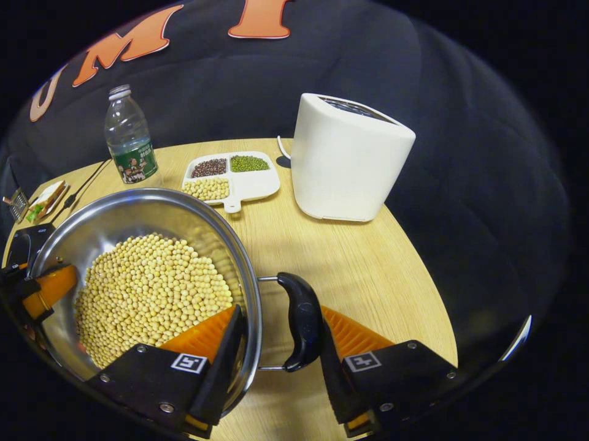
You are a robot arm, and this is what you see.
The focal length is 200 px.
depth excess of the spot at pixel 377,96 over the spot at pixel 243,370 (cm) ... 37.5
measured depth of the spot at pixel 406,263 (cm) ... 22.0
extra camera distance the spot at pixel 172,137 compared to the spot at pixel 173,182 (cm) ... 15.7
